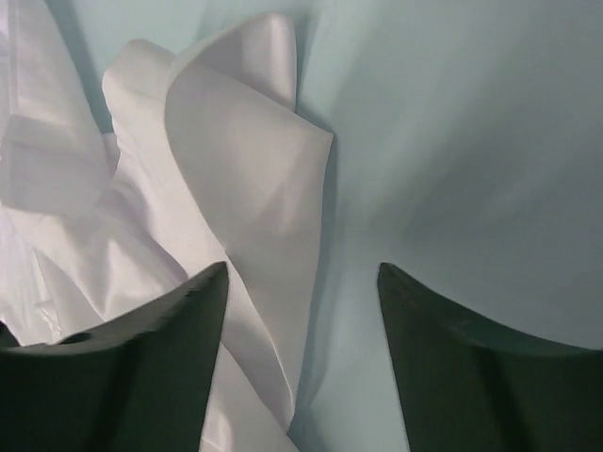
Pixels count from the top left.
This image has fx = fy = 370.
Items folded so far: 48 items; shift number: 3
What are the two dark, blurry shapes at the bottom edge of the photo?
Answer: The gripper's fingers
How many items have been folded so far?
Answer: 48 items
Along the gripper's pointing direction, would the spot at (x=245, y=169) lie beyond a 0.024 meters advance?
Answer: yep
right shift needed to reach the spot at (x=245, y=169)?
Answer: nope
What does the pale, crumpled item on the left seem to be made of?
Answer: It seems to be made of thin, soft fabric.
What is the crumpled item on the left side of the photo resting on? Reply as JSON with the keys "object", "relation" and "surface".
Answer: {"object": "white cloth", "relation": "on", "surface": "pale blue-green surface"}
